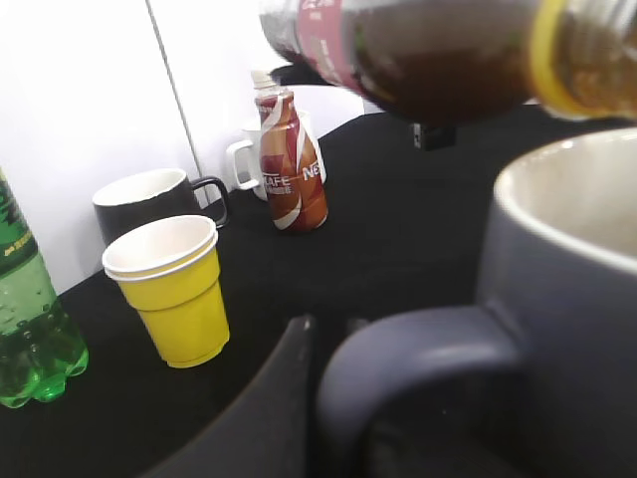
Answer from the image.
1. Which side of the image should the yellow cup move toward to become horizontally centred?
right
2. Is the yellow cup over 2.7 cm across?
yes
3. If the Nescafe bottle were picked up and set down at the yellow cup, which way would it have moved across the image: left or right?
left
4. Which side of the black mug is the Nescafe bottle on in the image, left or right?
right
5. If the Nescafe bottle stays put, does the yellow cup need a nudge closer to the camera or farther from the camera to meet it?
farther
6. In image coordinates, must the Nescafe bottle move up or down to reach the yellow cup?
down
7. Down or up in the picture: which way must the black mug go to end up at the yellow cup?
down
